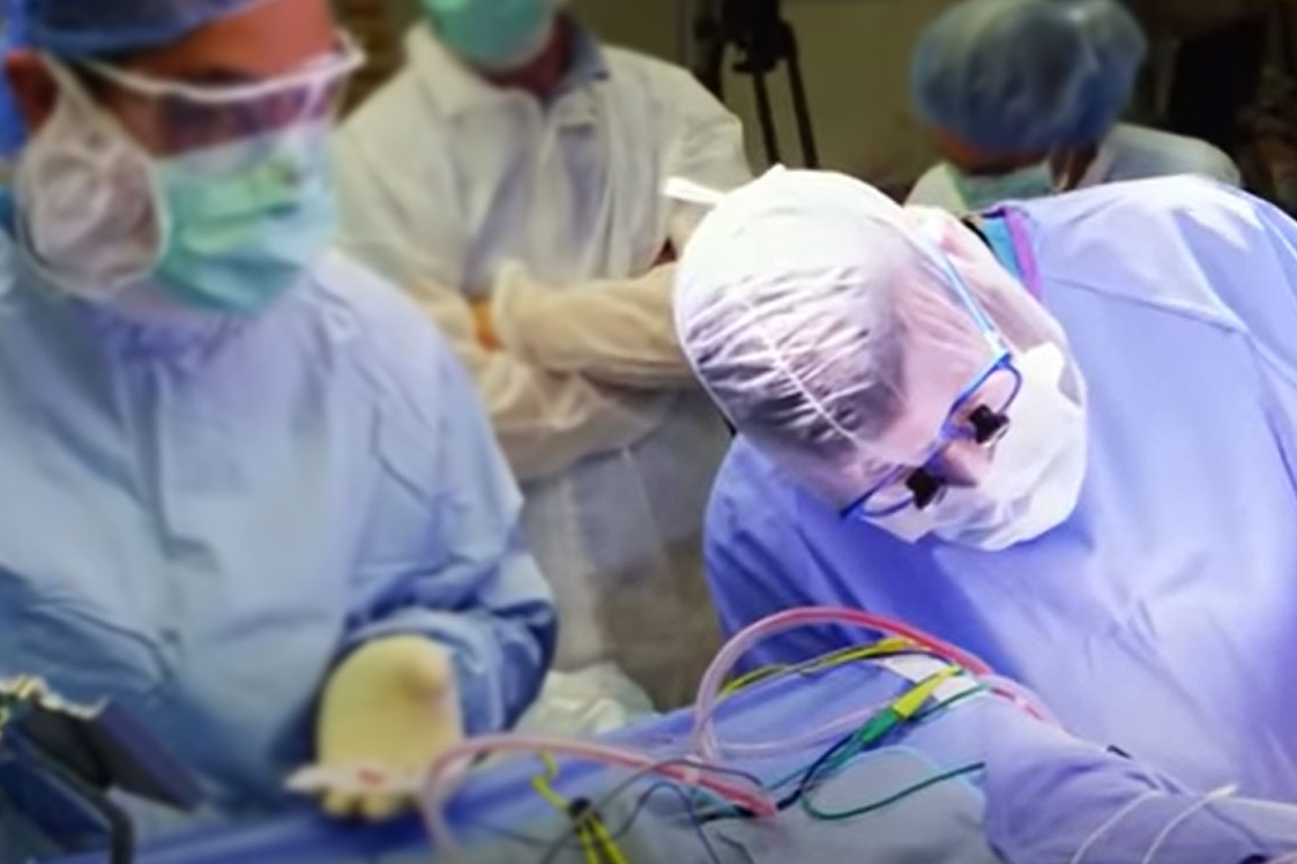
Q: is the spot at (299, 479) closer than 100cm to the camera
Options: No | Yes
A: No
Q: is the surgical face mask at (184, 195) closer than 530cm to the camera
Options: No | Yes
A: Yes
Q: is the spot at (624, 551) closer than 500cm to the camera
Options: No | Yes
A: Yes
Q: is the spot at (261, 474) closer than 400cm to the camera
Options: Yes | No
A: Yes
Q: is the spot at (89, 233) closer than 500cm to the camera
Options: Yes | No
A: Yes
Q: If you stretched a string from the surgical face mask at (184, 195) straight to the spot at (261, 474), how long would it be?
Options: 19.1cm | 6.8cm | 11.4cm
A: 19.1cm
